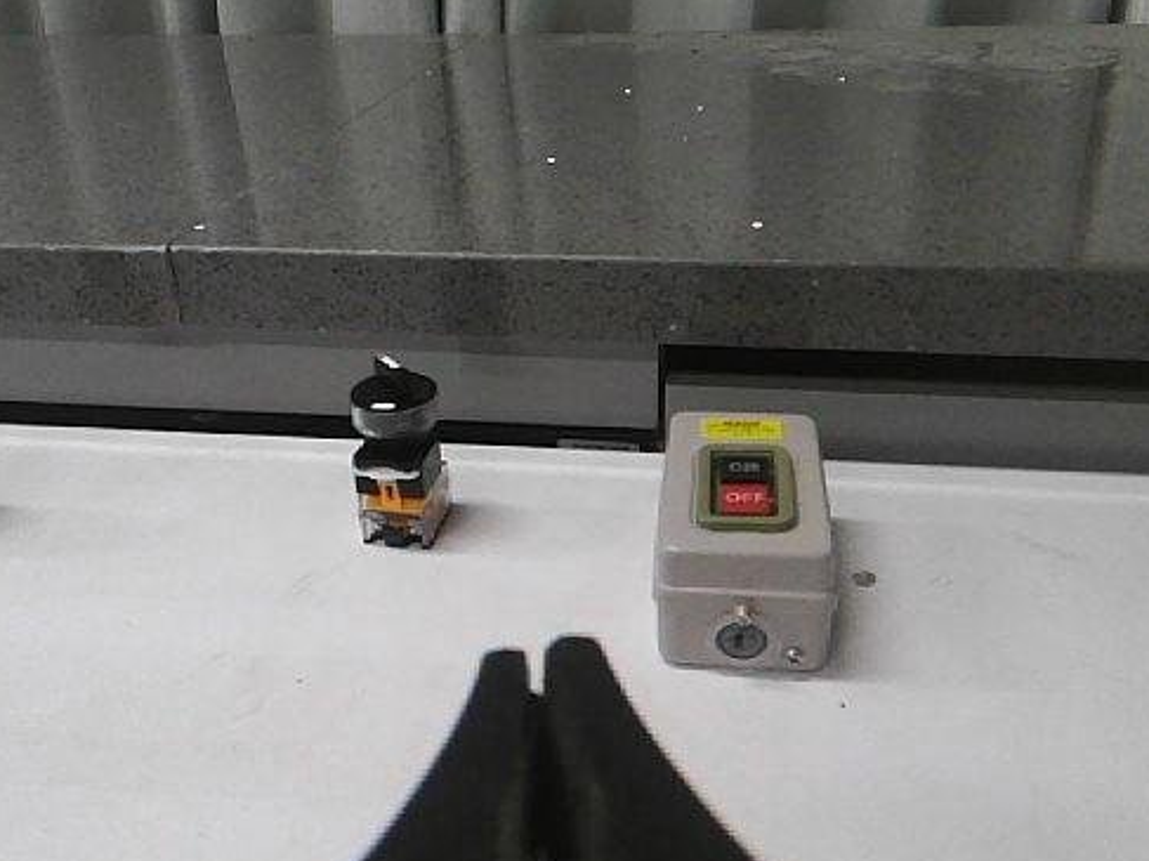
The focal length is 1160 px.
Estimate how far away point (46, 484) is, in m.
0.531
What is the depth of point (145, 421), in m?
0.588
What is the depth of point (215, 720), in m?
0.384
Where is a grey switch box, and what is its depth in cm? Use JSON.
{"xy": [744, 562], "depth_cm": 37.2}
